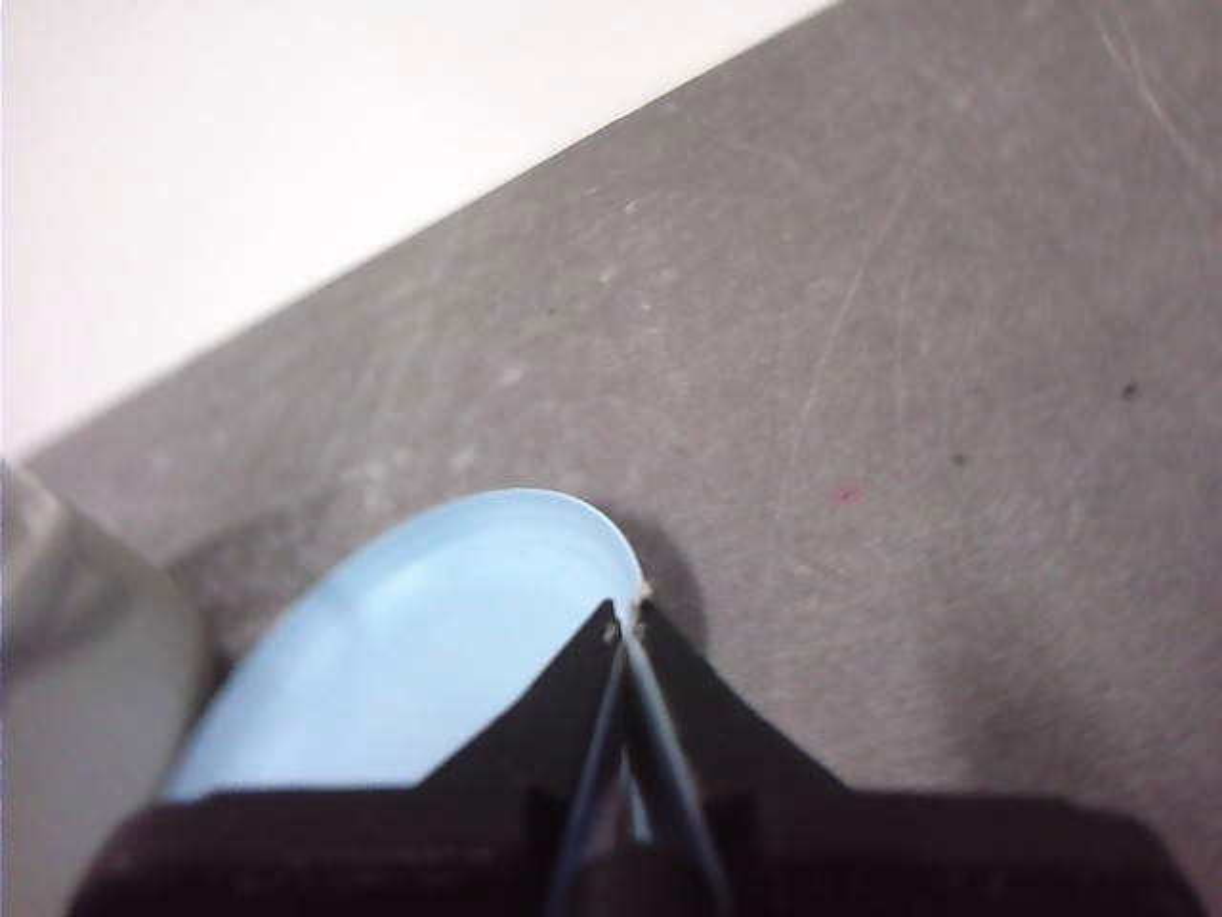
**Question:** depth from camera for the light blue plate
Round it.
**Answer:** 34 cm

